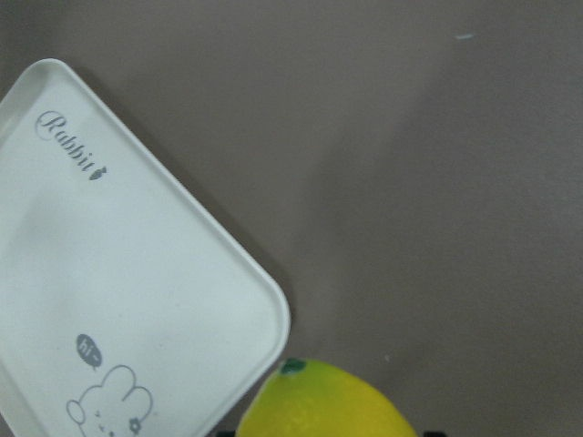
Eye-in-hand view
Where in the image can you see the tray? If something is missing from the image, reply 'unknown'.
(118,272)
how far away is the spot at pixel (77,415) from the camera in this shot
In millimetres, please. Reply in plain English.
Approximately 305 millimetres.
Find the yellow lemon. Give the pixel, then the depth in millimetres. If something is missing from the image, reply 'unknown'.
(324,404), 130 millimetres
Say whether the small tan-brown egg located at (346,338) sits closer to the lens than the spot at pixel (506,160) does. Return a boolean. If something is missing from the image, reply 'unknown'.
unknown
